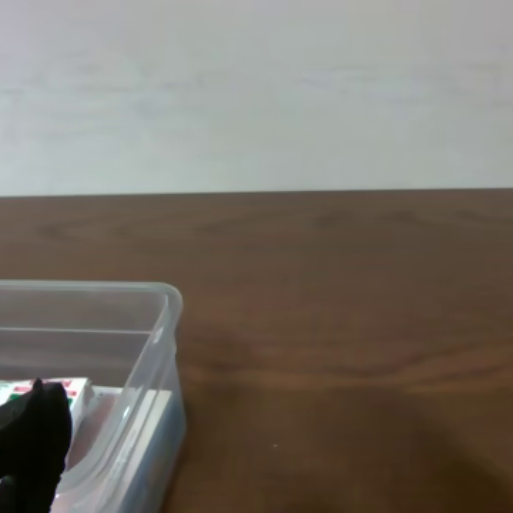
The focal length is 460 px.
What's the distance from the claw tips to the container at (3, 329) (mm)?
272mm
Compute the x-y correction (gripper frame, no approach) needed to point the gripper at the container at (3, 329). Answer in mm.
left by 188mm, then down by 93mm
